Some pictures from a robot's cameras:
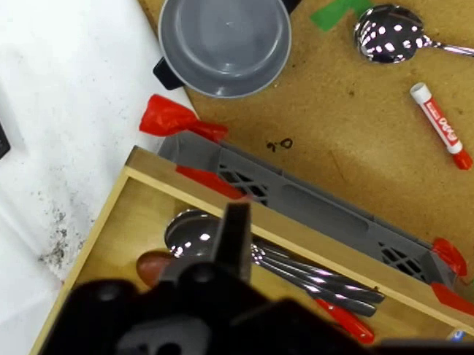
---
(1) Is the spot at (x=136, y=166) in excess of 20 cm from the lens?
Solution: Yes.
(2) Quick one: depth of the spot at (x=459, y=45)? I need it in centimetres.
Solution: About 54.7 cm.
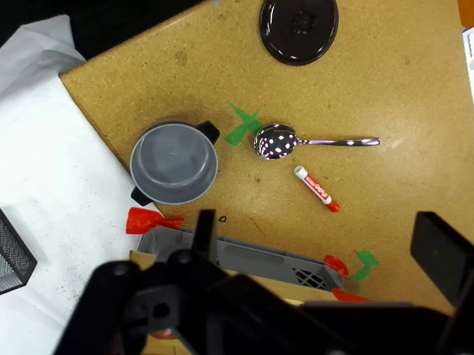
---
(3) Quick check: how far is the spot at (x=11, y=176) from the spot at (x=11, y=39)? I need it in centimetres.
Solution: About 26.1 cm.
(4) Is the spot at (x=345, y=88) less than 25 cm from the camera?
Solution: No.
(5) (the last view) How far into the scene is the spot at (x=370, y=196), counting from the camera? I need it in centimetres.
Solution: About 68.1 cm.
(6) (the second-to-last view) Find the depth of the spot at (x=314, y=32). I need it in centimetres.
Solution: About 55.1 cm.
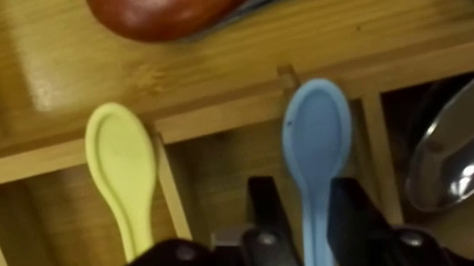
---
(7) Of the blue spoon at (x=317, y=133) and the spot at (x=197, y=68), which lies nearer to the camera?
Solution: The blue spoon at (x=317, y=133).
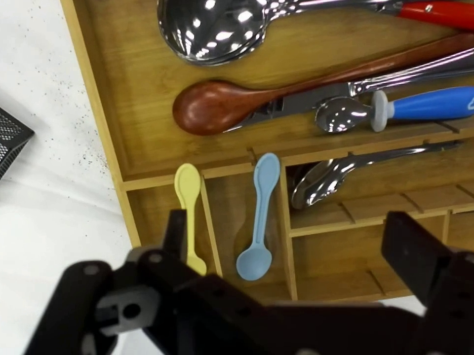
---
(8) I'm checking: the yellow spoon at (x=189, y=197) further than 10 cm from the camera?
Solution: Yes.
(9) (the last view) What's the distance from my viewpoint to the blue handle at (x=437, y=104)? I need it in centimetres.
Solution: About 28.0 cm.
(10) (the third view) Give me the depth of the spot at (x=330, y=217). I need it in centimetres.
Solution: About 16.9 cm.
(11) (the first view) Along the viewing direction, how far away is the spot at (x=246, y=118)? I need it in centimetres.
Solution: About 59.6 cm.
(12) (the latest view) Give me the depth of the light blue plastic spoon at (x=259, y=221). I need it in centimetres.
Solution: About 29.2 cm.
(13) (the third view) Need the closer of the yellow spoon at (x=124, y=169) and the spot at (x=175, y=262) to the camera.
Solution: The spot at (x=175, y=262).
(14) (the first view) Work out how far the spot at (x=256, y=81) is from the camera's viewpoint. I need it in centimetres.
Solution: About 53.8 cm.
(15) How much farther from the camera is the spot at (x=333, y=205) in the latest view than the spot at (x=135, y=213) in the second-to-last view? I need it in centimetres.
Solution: 15.2 cm.
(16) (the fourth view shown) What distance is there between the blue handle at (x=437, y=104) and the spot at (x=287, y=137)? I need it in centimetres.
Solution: About 11.3 cm.
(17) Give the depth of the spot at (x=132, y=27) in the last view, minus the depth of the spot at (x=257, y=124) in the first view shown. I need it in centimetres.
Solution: -34.5 cm.
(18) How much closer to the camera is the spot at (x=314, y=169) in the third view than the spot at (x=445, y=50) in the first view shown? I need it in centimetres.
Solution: 38.2 cm.
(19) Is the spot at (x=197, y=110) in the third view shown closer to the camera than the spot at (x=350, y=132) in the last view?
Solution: Yes.
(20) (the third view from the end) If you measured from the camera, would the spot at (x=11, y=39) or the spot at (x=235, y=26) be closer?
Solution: The spot at (x=235, y=26).
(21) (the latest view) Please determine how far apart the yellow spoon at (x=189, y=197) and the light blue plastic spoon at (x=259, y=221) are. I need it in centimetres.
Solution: About 6.0 cm.
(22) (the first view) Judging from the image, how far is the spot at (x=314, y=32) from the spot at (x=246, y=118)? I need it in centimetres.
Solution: About 12.0 cm.
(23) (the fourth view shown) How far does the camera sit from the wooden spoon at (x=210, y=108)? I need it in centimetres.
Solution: About 26.6 cm.
